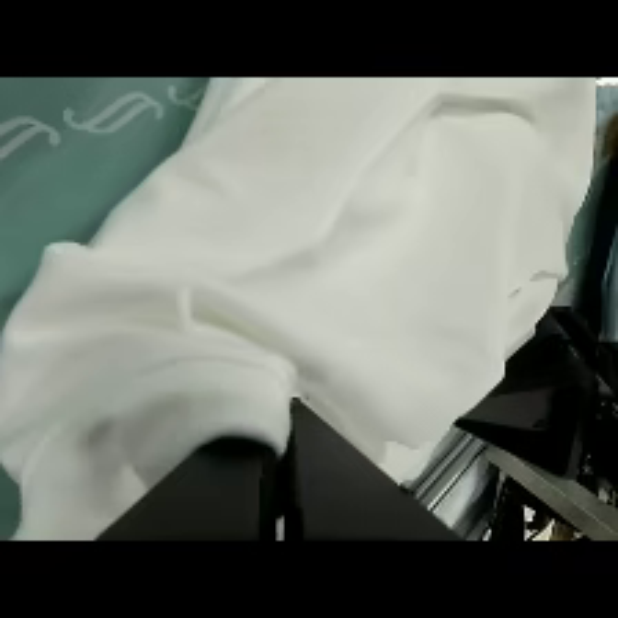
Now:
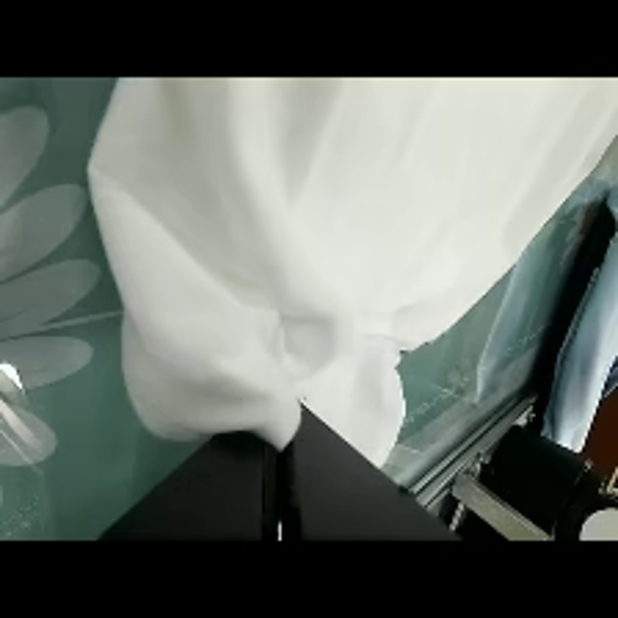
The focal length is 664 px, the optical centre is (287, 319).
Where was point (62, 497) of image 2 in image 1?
out of view
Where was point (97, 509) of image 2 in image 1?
out of view
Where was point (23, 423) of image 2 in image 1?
out of view
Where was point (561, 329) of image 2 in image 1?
[600, 252]
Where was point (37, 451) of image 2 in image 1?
out of view
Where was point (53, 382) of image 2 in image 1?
out of view
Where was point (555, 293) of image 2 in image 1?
[582, 225]
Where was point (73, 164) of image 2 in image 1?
out of view
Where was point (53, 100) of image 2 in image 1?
out of view
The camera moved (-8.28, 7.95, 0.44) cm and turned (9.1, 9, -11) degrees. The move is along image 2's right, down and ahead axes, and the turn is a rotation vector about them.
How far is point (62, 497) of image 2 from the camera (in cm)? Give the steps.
Match in image 1: out of view, so can't triangulate
Depth by eye: about 17.9 cm
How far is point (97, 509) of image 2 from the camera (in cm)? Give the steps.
Match in image 1: out of view, so can't triangulate
Depth by eye: about 19.3 cm
